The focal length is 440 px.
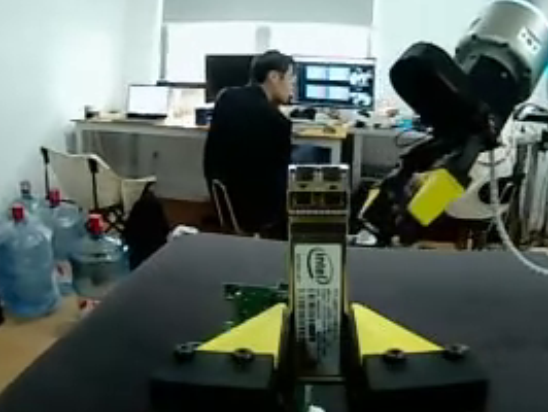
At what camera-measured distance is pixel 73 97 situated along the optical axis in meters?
2.59

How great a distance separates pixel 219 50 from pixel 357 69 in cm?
108.5

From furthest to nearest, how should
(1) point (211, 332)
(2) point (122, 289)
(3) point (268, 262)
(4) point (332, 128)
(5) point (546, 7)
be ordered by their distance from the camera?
(4) point (332, 128) → (3) point (268, 262) → (2) point (122, 289) → (1) point (211, 332) → (5) point (546, 7)

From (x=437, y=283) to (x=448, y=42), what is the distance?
2.67 meters

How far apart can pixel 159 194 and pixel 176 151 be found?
1.305 feet

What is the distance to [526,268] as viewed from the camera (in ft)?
2.07

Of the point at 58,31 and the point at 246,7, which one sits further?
the point at 246,7

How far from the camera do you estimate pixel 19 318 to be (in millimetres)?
1661

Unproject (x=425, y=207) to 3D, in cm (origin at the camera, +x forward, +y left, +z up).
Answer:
(30.4, -11.0, -0.2)

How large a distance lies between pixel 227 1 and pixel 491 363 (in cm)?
312.7

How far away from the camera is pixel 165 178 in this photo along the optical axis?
3.39 m

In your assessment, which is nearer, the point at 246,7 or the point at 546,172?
the point at 546,172

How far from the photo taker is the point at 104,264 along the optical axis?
62.39 inches

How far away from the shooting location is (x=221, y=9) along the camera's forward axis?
2999mm

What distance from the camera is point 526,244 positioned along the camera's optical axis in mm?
2418

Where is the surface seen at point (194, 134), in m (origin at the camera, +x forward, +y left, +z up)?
(2.515, 0.473, 0.412)

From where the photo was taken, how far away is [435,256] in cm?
70.2
